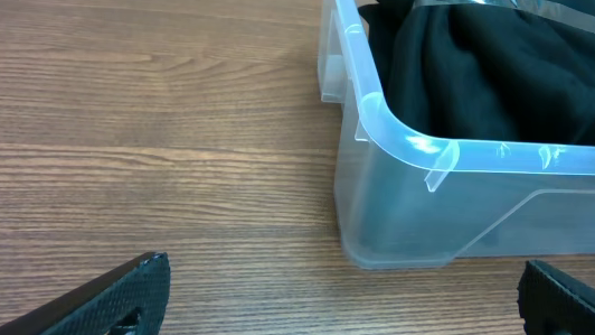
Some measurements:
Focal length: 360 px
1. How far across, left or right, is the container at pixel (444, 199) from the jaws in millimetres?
right: 48 millimetres
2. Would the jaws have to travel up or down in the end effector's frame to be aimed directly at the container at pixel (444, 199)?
down
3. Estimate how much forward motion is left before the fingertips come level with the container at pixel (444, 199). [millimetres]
about 73 millimetres
